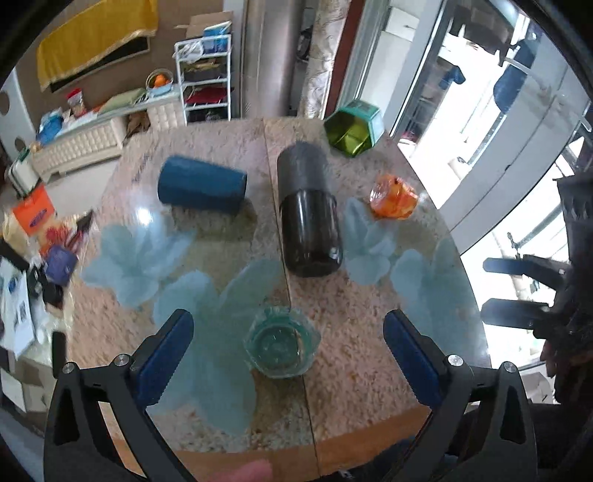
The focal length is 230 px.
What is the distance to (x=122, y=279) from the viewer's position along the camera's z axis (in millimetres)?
252

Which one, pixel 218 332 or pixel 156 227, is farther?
pixel 156 227

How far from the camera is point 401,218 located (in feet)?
1.162

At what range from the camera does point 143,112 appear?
1.311 metres

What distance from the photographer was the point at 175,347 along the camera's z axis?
0.087 meters

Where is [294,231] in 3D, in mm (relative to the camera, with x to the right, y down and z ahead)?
(3, -18, 258)

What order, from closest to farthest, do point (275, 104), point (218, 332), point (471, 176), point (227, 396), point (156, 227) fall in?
point (227, 396) < point (218, 332) < point (156, 227) < point (471, 176) < point (275, 104)

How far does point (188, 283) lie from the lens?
0.266m

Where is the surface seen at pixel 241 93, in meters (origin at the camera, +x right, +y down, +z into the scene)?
(-0.339, -1.037, 1.262)

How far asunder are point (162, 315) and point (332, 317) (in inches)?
8.33

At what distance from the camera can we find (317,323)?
26.2 cm

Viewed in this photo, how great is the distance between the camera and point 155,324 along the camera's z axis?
0.233 m

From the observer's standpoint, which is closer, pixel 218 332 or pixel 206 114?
pixel 218 332

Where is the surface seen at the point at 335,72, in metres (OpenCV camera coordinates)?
(0.271, -1.087, 1.091)

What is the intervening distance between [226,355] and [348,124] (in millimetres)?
429

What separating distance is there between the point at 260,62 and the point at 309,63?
295mm

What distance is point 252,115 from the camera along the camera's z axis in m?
1.367

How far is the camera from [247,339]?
0.798 ft

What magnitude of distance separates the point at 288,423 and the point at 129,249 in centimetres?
31.6

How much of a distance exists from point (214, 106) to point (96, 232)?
4.622 ft

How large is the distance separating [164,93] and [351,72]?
1269 mm

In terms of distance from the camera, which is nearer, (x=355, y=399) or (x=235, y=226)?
(x=355, y=399)

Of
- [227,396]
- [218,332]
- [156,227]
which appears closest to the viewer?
[227,396]
